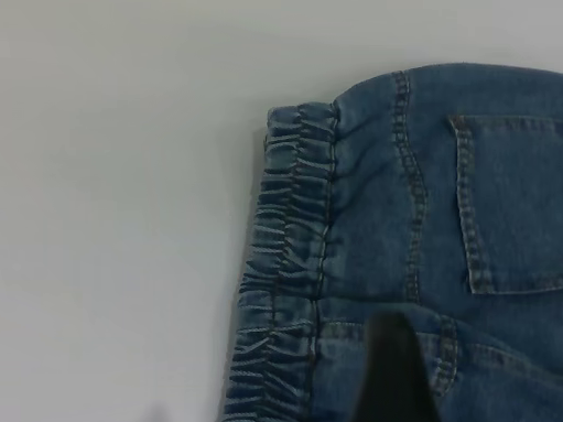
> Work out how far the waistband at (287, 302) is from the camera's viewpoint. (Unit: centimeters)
About 35 cm
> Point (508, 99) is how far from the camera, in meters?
About 0.44 m
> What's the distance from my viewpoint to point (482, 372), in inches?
About 14 in
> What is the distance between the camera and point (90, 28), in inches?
About 16 in
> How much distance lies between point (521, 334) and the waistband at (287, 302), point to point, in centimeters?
About 14 cm
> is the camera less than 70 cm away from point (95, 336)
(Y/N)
Y
